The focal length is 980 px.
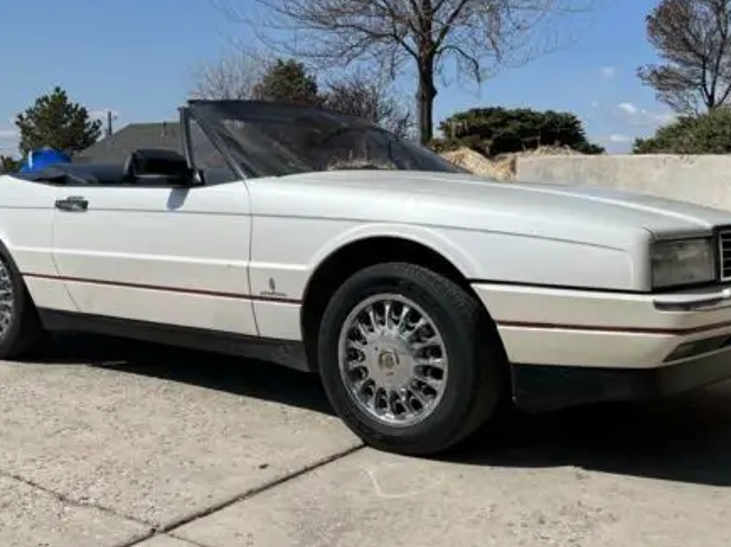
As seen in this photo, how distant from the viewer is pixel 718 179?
6464 millimetres

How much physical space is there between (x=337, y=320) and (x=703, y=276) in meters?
1.43

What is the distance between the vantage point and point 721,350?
3.78 metres

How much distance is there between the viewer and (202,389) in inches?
200

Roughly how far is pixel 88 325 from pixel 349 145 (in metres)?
1.69

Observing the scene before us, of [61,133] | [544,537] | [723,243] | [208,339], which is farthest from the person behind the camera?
[61,133]

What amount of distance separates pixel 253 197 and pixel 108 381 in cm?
158

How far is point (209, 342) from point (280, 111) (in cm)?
127

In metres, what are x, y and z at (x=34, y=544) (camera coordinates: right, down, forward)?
(-1.04, 0.85, 3.05)

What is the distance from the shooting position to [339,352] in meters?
4.08

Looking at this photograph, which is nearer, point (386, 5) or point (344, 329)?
point (344, 329)

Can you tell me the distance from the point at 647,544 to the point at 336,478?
46.0 inches

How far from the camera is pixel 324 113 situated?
5.33 m

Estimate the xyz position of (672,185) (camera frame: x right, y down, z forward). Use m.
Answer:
(2.07, -0.59, 6.67)

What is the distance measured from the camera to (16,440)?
4.13m

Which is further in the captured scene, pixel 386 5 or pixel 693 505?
pixel 386 5

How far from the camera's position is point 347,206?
402cm

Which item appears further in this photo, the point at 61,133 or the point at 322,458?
the point at 61,133

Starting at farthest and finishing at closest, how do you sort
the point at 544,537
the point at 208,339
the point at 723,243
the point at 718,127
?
the point at 718,127, the point at 208,339, the point at 723,243, the point at 544,537

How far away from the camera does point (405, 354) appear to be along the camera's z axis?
387cm

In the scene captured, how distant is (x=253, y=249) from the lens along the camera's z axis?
14.1 feet

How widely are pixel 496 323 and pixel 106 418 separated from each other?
1.93 m

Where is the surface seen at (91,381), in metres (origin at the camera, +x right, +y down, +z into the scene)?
(-1.47, 0.58, 5.24)
